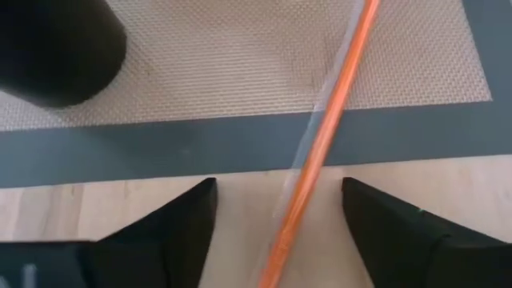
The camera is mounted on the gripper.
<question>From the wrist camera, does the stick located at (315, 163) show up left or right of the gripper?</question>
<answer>The stick located at (315, 163)? right.</answer>
